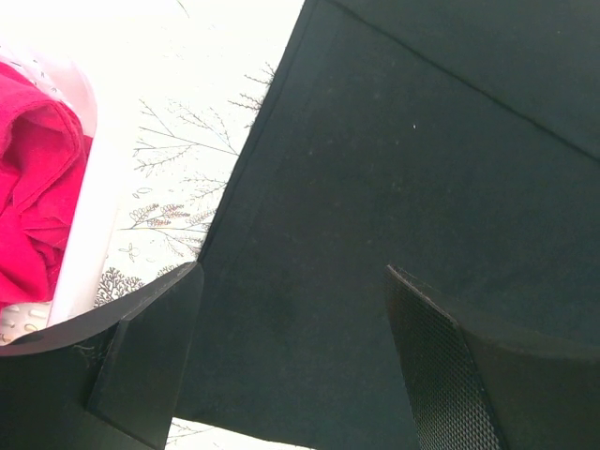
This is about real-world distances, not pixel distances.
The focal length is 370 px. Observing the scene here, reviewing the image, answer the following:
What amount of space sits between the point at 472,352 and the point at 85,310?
12.8cm

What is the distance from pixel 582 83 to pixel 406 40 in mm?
140

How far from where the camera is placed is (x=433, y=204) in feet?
0.853

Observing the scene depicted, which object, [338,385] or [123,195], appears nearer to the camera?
[123,195]

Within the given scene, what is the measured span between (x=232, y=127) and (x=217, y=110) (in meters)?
0.015

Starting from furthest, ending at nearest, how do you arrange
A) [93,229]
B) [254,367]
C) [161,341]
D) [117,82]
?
[254,367] > [117,82] > [93,229] > [161,341]

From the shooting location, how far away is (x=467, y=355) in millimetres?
77

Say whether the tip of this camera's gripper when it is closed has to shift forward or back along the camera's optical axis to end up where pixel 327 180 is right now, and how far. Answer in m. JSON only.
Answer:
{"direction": "forward", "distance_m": 0.097}

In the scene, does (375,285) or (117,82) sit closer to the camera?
(117,82)

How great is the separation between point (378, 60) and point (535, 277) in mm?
201

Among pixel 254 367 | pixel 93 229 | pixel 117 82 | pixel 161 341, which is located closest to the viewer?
pixel 161 341

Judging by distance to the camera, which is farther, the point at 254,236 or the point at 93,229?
the point at 254,236

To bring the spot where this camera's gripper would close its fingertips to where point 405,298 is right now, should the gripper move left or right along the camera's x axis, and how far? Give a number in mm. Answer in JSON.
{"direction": "right", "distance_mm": 38}

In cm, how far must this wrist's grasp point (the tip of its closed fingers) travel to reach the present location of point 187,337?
4.6

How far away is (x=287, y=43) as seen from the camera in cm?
23.3

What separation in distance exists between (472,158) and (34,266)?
0.276m

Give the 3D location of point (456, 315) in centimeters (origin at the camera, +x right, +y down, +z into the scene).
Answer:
(4.1, 2.2, 9.1)

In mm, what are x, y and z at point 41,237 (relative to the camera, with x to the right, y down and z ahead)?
(-123, 5, 178)

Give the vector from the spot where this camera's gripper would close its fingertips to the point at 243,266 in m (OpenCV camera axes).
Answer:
(-0.031, 0.007, 0.095)

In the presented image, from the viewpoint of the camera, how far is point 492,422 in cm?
6.7

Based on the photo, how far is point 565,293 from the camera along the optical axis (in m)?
0.285

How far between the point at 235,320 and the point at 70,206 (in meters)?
0.124

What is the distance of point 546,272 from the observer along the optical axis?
28.0 cm

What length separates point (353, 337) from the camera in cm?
26.2

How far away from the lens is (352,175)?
0.249m

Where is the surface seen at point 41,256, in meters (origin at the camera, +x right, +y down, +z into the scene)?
(-0.127, 0.014, 0.184)

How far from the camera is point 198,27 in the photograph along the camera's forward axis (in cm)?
22.4
